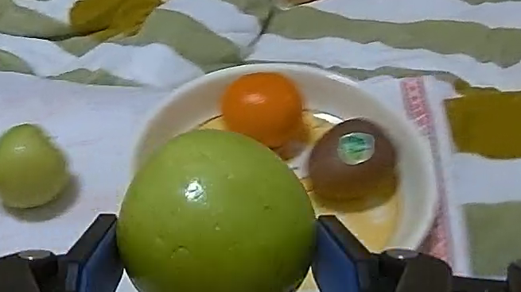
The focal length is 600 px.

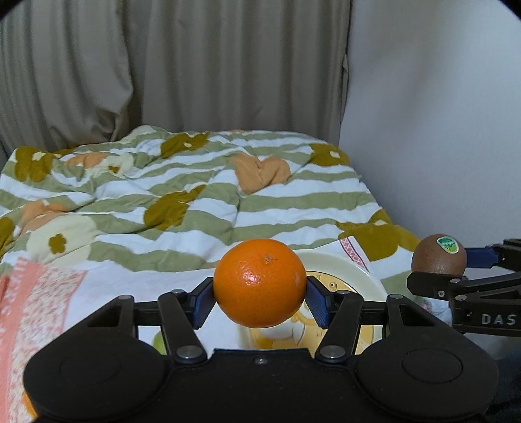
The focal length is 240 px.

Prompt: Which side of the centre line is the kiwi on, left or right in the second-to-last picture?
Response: Right.

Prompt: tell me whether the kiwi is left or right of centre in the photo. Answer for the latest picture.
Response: Right.

